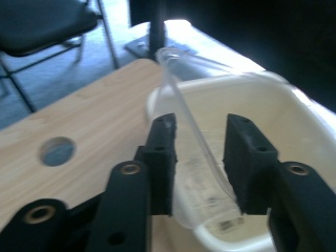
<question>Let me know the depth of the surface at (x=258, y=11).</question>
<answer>Looks like 1.025 meters.</answer>
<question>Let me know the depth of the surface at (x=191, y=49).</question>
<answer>Looks like 1.501 meters.</answer>
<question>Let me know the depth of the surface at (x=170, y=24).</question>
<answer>Looks like 1.660 meters.</answer>
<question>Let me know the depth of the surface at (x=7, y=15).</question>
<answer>Looks like 0.817 meters.</answer>
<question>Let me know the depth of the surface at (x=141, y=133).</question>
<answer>Looks like 0.362 meters.</answer>
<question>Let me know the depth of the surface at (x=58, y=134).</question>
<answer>Looks like 0.352 meters.</answer>
